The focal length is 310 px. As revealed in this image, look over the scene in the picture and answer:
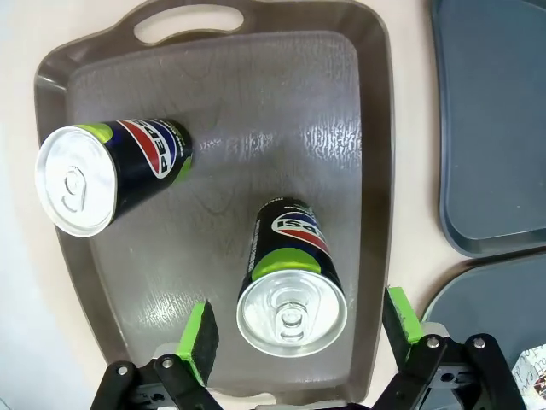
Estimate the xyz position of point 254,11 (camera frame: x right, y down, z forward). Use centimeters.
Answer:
(-1.7, -14.4, 17.9)

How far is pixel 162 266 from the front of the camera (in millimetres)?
264

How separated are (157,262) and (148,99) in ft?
0.465

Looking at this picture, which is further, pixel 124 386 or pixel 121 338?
pixel 121 338

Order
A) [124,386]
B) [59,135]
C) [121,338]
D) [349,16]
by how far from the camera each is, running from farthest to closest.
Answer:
[121,338], [349,16], [59,135], [124,386]

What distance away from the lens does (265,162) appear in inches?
9.12

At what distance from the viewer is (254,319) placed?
140mm

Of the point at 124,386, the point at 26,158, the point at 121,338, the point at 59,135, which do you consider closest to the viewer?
the point at 124,386

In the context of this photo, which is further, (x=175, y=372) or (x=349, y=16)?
(x=349, y=16)

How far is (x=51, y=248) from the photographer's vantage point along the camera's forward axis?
263 millimetres

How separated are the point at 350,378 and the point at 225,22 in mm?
366

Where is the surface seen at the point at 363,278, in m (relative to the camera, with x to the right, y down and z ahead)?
(0.075, 0.052, 0.265)

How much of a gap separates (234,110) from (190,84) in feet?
0.130

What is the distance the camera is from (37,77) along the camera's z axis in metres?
0.181

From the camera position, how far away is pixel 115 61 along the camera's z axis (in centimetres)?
20.2

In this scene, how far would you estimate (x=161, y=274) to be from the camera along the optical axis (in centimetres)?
26.7

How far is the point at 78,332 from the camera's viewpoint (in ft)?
0.997

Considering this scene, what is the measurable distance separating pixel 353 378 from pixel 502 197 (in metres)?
0.247

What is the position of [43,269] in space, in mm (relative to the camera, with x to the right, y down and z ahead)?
(-266, 55, 273)

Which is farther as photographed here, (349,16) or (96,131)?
(349,16)

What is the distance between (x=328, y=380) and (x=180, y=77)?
0.336 metres

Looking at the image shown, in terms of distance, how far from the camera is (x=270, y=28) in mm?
194

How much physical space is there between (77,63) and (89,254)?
0.582ft
